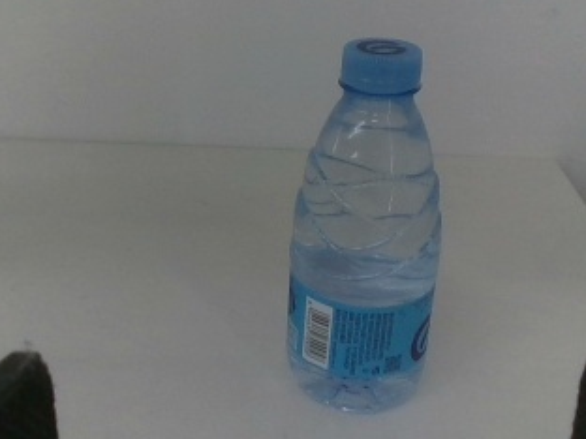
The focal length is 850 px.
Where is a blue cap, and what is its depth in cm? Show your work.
Location: (380, 60)
Edge pixels: (342, 63), (420, 70)
Span in the image = √((420 - 342)² + (70 - 63)²) = 78 px
Physical span ≈ 3.1 cm
Depth = focal length × physical span / span in the image = 850 × 3.1 / 78 = 33.8 cm
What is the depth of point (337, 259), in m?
0.354
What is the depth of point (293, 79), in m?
0.615
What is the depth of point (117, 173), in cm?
60.0
